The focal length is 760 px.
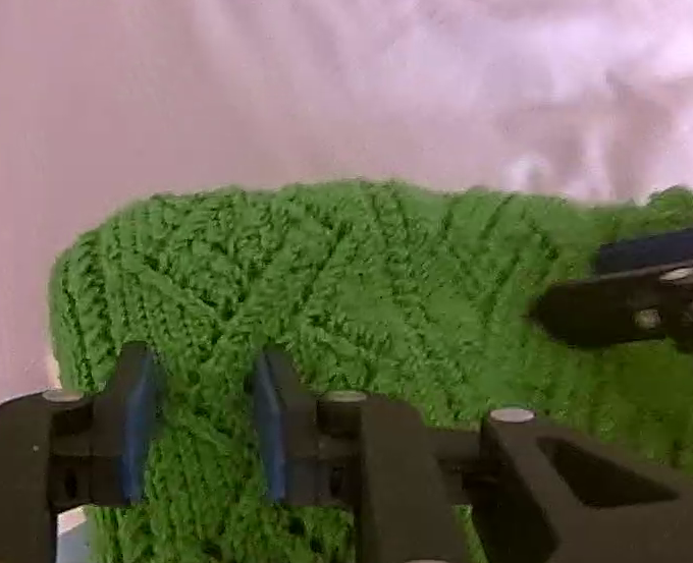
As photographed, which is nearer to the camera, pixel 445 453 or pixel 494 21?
pixel 445 453

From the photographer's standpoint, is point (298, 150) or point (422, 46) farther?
point (422, 46)

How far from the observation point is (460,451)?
3.83 inches

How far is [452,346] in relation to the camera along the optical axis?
0.544ft

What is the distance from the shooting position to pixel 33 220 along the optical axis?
0.958 ft

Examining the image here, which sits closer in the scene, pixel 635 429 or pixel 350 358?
pixel 350 358

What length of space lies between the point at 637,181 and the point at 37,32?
1.052ft

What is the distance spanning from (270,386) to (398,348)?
0.153 feet

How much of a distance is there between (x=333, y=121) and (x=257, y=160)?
0.045m

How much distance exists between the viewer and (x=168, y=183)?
0.310 m

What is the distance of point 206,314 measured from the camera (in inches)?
5.86

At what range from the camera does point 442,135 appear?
0.354 m

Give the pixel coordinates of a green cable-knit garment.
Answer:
(358, 271)

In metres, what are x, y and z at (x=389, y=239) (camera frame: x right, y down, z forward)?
(0.010, -0.009, 0.172)

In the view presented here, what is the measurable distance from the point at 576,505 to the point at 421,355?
86 millimetres

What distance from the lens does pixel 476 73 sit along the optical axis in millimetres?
383

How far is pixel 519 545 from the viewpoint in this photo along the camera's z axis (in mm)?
81

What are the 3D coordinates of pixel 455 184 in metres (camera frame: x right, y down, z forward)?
(0.049, -0.042, 0.337)
